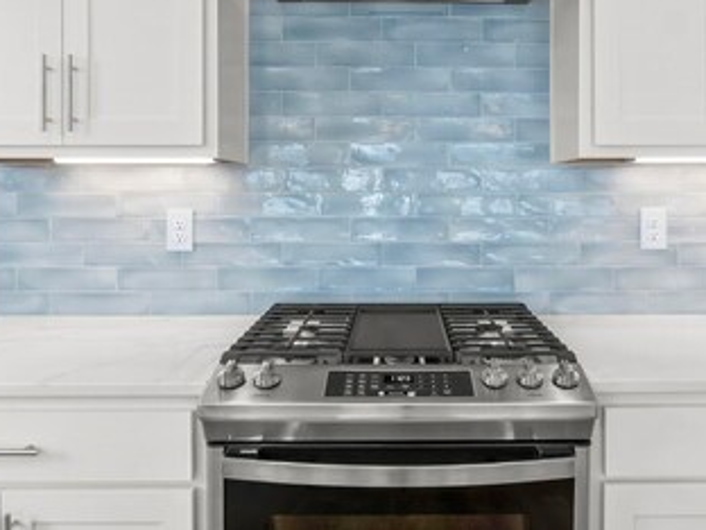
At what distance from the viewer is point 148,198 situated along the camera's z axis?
240 cm

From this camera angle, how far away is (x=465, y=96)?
92.3 inches

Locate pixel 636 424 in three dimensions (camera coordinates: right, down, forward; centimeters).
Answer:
(59, 33, 169)

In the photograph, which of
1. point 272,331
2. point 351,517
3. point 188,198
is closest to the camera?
point 351,517

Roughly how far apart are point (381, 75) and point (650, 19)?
0.77 metres

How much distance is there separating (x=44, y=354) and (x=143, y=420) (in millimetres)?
420

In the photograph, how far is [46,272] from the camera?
244cm

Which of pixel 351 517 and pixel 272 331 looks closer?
pixel 351 517

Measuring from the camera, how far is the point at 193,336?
222 centimetres

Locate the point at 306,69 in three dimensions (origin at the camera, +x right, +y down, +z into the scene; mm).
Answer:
(-132, -568, 2357)

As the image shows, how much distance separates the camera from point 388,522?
5.41 ft

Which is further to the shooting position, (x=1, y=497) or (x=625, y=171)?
(x=625, y=171)

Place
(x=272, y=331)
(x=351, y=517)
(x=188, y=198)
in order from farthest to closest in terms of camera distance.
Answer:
(x=188, y=198)
(x=272, y=331)
(x=351, y=517)

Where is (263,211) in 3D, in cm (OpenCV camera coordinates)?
(-26, -16, 239)

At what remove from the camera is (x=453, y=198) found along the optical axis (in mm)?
2373

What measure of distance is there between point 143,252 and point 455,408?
1.19 meters

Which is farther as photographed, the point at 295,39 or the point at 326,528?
the point at 295,39

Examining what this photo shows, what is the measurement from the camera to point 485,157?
2.36 meters

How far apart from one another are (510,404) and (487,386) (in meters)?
0.06

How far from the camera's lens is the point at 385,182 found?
93.6 inches

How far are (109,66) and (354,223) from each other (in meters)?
0.79

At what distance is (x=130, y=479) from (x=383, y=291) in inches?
36.7

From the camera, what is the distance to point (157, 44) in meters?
1.99
